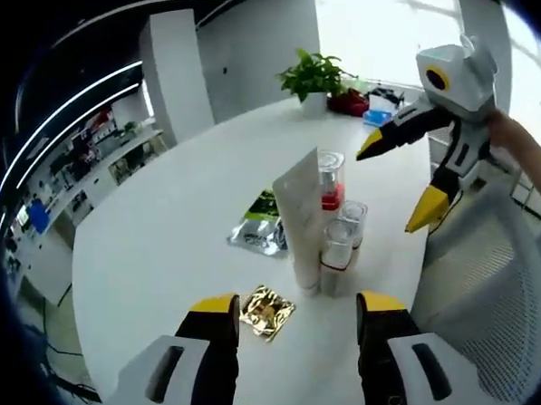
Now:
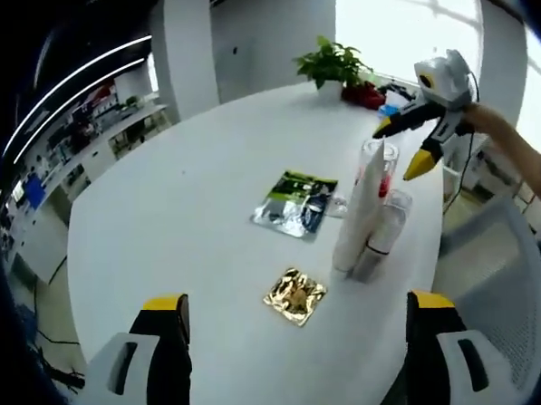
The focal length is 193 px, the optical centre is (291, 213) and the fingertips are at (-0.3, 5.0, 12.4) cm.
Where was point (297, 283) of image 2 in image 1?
[267, 300]
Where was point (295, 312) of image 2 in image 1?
[264, 328]
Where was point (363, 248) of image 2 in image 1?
[319, 265]
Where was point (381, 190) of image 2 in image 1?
[328, 204]
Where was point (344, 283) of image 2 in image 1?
[312, 299]
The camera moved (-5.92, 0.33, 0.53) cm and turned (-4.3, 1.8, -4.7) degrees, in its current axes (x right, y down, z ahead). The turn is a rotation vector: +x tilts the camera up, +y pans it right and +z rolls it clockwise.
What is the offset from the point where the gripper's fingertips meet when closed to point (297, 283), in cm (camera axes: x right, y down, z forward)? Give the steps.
In image 1: (267, 300)
Lens distortion: too large to triangulate
Estimated depth ≈ 24.7 cm
Right of the camera ≈ 0.8 cm
Down from the camera ≈ 9.4 cm
Offset = (right, down, depth) - fingertips = (0.8, 9.4, 24.7) - (-0.3, 5.0, 12.4) = (1.1, 4.4, 12.3) cm
If I closed now, would that point be between the fingertips? no
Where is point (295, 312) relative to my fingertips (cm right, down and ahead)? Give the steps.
In image 1: (264, 328)
Lens distortion: too large to triangulate
Estimated depth ≈ 22.0 cm
Right of the camera ≈ 0.5 cm
Down from the camera ≈ 12.3 cm
Offset = (right, down, depth) - fingertips = (0.5, 12.3, 22.0) - (-0.3, 5.0, 12.4) = (0.8, 7.3, 9.6) cm
If I closed now, would that point be between the fingertips? no
